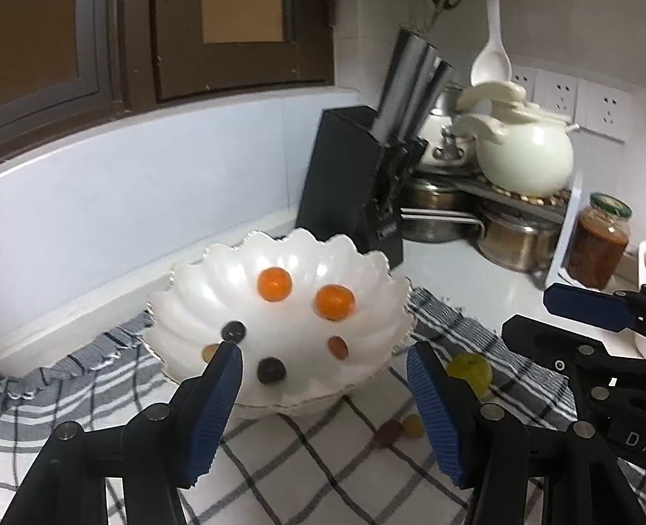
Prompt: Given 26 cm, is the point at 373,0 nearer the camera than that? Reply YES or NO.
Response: NO.

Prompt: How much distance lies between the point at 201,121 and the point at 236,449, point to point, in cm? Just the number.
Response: 38.7

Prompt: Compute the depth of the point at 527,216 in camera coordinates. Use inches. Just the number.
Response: 16.8

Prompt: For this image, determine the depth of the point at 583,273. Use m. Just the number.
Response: 0.425

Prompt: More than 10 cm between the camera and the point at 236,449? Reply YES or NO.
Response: YES.

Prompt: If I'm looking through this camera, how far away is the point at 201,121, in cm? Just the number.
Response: 39.2

